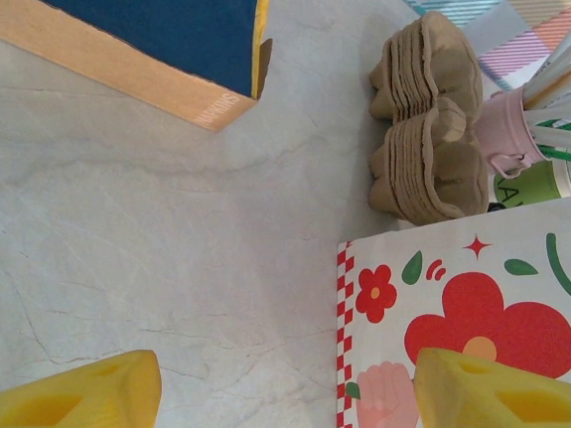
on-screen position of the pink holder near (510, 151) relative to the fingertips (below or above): above
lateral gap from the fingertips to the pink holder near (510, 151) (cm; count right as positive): 26
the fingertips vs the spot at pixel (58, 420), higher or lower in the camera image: higher
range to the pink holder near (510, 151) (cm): 44
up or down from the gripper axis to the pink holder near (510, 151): down
